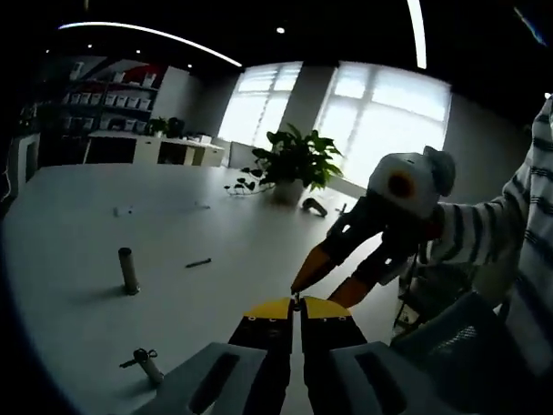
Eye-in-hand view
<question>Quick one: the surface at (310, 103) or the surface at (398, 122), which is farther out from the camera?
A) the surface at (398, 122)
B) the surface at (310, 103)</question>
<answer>B</answer>
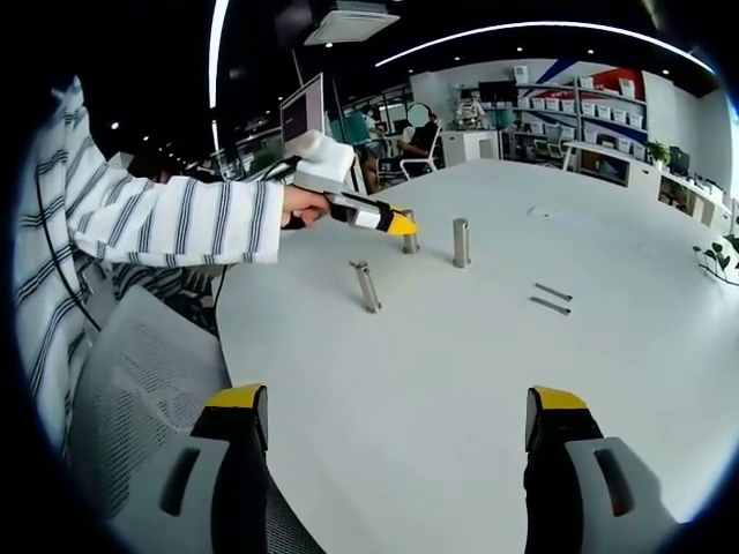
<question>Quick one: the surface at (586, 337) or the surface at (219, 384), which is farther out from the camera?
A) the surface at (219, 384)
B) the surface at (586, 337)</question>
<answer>A</answer>
